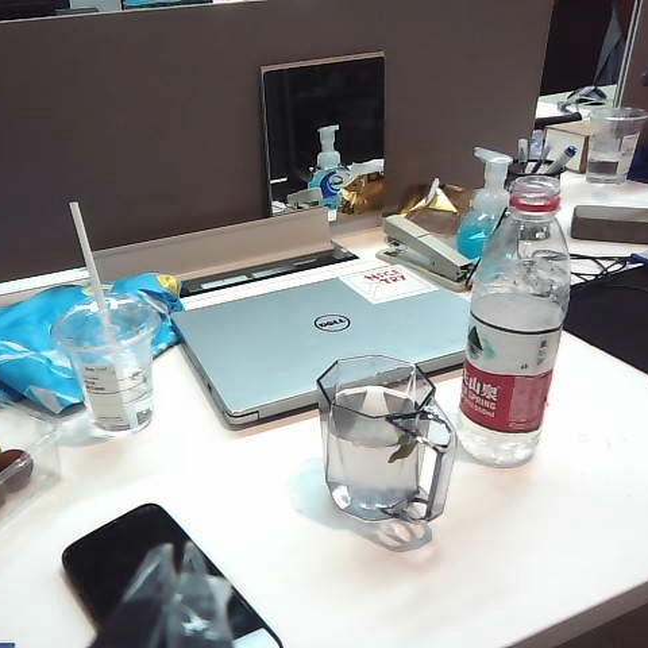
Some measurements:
Query: Looking at this frame, should the TCP go left to align with the mug? Reply YES or NO.
Result: NO
Query: How far does the arm still need to advance before the fingertips are even with the bottle? (in millimeters)
Result: About 319 mm
Query: In this wrist-cam shot, is the bottle on the left or the right side of the fingers?
Result: Right
Query: 600 mm forward along the gripper axis — would that still leave it short of the mug? Reply YES or NO.
Result: NO
